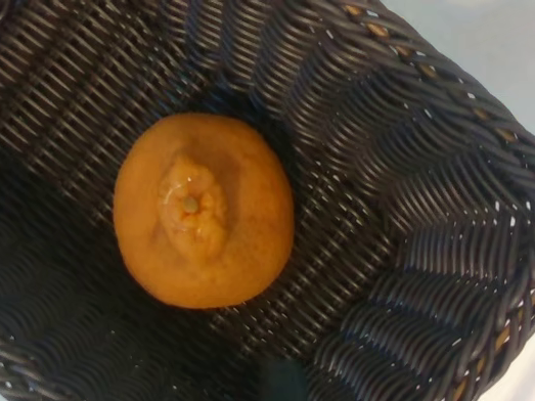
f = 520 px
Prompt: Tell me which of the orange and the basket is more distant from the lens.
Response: basket

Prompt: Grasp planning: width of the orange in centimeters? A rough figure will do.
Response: 10

